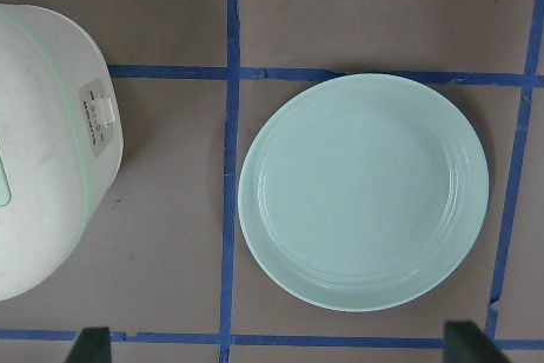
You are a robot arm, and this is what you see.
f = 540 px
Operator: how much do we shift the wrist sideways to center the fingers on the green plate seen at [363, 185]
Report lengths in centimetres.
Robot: 9.5 centimetres to the right.
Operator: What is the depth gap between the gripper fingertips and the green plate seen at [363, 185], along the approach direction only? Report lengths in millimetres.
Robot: 295 millimetres in the pointing direction.
